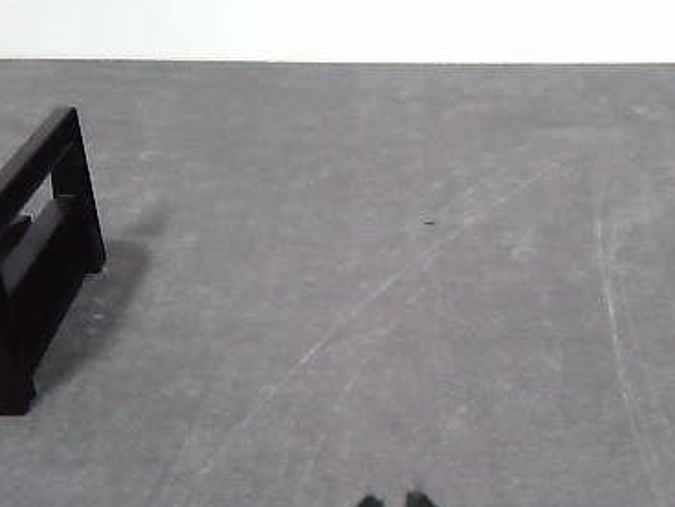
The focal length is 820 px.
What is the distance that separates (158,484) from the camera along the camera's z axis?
0.933 ft

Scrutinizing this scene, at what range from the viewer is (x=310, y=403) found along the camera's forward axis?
0.32 m

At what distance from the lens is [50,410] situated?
320 millimetres

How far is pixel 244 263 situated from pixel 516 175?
0.19m

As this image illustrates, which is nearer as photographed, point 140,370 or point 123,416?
point 123,416

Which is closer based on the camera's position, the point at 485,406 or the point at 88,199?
the point at 485,406

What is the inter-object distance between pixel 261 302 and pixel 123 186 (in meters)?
0.15

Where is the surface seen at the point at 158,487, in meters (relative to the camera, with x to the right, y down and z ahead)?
(-0.061, 0.080, 0.283)

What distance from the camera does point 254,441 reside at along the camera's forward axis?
0.994ft

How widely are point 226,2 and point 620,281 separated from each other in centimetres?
42.4

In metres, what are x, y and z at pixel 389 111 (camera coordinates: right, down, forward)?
(0.038, -0.103, 0.610)

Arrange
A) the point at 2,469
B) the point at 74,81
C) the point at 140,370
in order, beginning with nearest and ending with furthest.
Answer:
1. the point at 2,469
2. the point at 140,370
3. the point at 74,81

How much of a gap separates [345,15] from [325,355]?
1.362 feet

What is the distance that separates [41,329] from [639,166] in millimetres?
369

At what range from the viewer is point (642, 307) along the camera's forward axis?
0.38 m

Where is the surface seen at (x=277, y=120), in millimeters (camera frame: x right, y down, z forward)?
(-41, -92, 593)

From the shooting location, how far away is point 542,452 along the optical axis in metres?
0.29

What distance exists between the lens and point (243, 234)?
44.5 cm

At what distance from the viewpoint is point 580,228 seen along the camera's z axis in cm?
44.9

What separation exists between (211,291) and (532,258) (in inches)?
6.38

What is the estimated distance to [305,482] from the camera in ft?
0.93

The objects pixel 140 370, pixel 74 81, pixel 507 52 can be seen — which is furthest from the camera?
pixel 507 52

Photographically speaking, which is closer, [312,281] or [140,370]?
[140,370]
